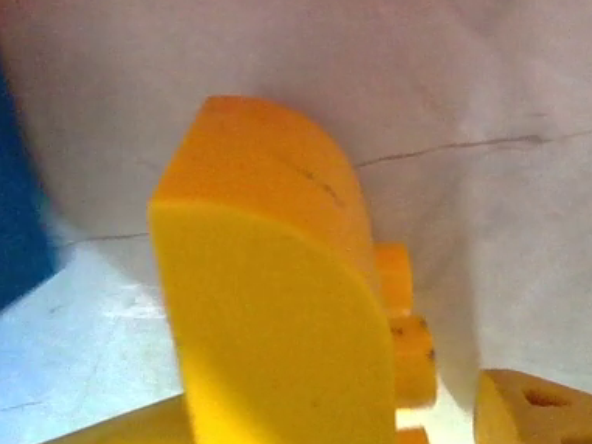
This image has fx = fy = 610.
The camera is separated from the point at (272, 62) by 3.2 inches.
Out of the point at (471, 219) and the point at (230, 199), closest to the camera is the point at (230, 199).
The point at (479, 260) appears at a camera distance of 3.4 inches.
The camera sees the point at (574, 308) at a depth of 3.4 inches.
The camera is separated from the point at (151, 78) by 3.3 inches.
